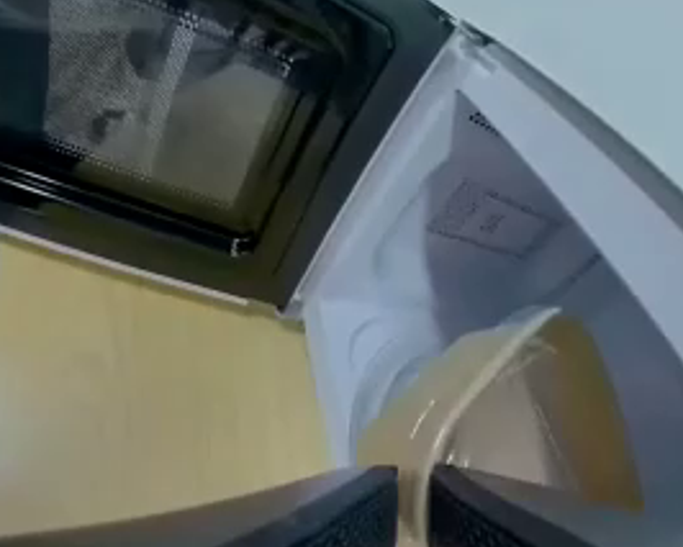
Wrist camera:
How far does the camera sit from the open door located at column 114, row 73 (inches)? Looks like 7.6 inches.
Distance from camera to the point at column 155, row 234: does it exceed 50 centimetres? no
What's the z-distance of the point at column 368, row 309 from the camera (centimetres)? It's roughly 31.0 centimetres from the lens.
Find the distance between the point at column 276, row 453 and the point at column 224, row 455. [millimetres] approx 35 millimetres
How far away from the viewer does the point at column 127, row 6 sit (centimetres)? Roughly 16.8 centimetres.
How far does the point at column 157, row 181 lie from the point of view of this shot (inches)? About 9.8 inches.
